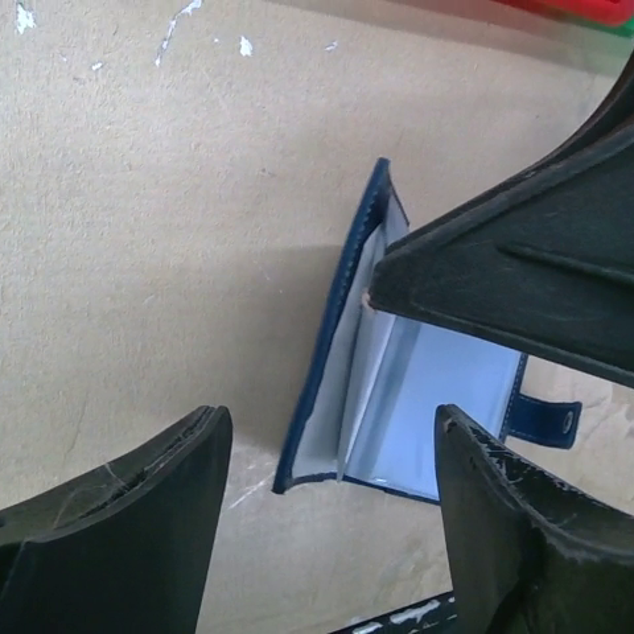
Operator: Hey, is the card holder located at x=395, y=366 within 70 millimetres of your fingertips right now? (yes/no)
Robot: No
